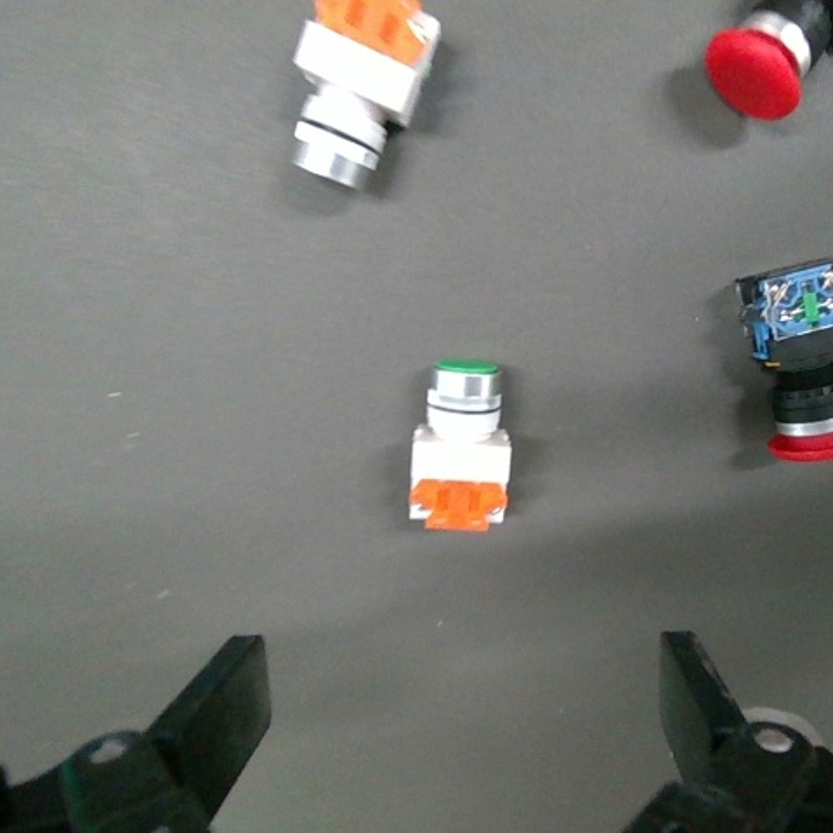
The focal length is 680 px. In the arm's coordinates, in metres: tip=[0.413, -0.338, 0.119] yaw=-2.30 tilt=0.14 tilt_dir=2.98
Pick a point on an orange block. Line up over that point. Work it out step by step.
Orange block: at (459, 504)
Going straight down, the gripper lands at: (462, 533)
Gap right in the picture ≈ -0.001 m
Gap up in the picture ≈ 0.012 m
Picture right, in the arm's axes = (cos(yaw), sin(yaw)) = (cos(-2.30), sin(-2.30)) = (-0.666, -0.746)
Picture up, in the arm's axes = (-sin(yaw), cos(yaw)) = (0.746, -0.666)
Move = gap right × picture right + gap up × picture up = -0.001 × (-0.666, -0.746) + 0.012 × (0.746, -0.666) = (0.010, -0.007) m
Goal = tip + move = (0.413, -0.338) + (0.010, -0.007) = (0.423, -0.345) m
Distance to move = √(0.010² + (-0.007)²) = 0.012 m
Lined up before the move (within 0.02 m)? 0.012 < 0.02, so yes
